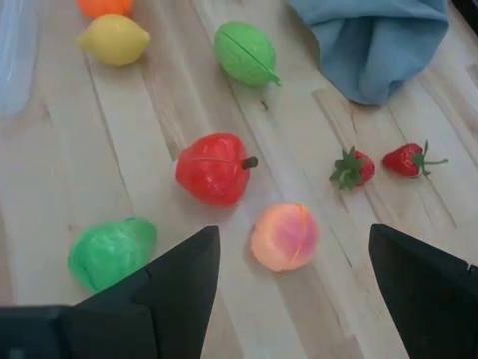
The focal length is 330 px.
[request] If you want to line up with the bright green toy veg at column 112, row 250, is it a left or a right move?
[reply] left
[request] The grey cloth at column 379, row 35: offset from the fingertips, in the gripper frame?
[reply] 10.4 cm right; 8.0 cm up; 25.7 cm forward
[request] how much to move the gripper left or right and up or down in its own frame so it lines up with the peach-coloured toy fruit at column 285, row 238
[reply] 0.4 cm right; 6.8 cm down
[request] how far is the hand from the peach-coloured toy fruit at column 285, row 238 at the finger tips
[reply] 13.4 cm
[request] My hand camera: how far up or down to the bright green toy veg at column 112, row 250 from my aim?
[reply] 6.5 cm down
